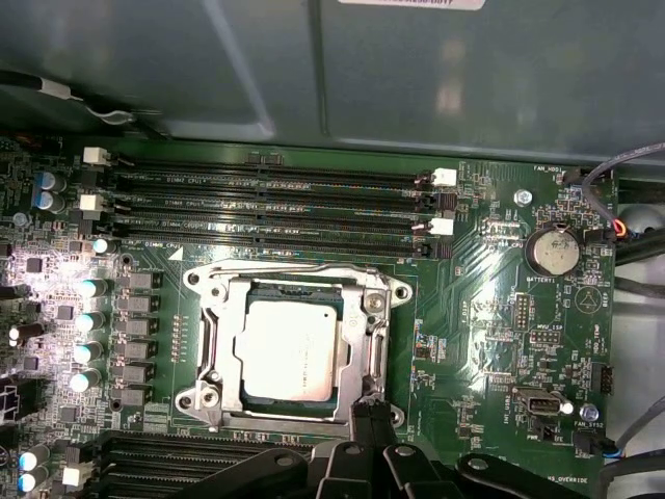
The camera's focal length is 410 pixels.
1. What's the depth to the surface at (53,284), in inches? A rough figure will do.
7 in
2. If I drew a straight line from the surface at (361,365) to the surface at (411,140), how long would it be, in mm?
99 mm
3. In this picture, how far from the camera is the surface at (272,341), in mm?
178 mm
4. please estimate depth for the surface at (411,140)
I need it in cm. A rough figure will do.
17 cm
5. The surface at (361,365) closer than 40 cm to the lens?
yes
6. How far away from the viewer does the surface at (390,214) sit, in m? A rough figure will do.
0.18 m
